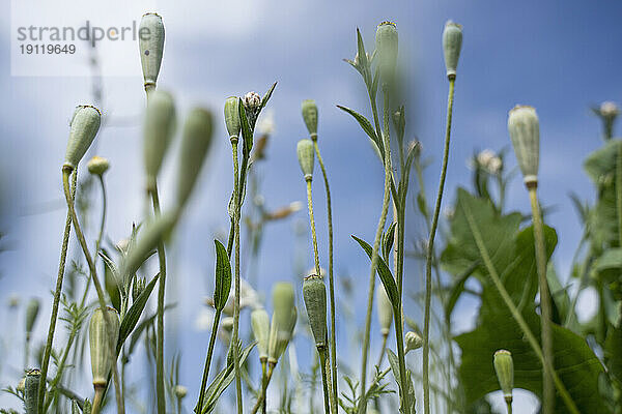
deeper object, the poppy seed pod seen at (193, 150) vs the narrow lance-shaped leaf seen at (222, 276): narrow lance-shaped leaf
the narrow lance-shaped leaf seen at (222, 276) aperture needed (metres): 0.004
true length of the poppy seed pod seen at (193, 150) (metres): 0.018
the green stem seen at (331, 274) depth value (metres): 0.284
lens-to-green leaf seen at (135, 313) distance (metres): 0.256
